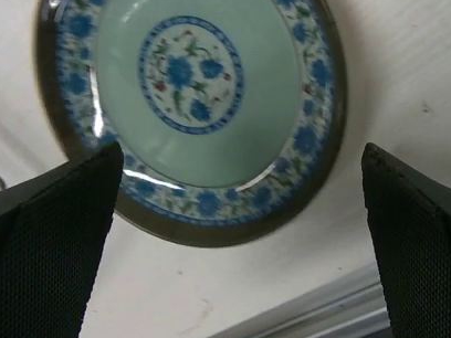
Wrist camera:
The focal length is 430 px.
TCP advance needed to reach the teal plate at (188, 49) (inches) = 2.4
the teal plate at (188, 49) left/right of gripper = left
